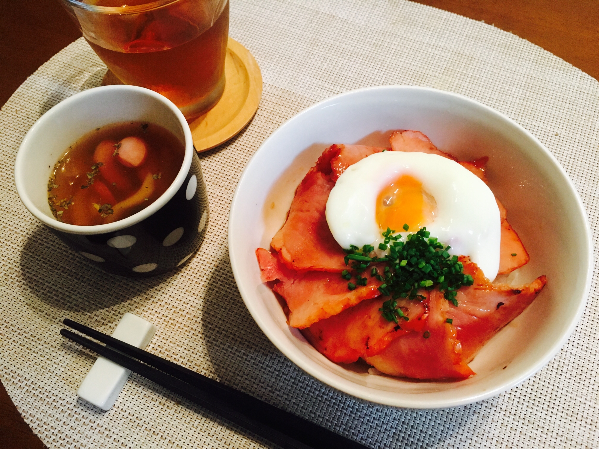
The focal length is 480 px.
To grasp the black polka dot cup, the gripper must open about 3.1 inches.
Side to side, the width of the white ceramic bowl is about 6.4 inches.
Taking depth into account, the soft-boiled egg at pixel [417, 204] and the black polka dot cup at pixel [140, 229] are 4.8 inches apart.
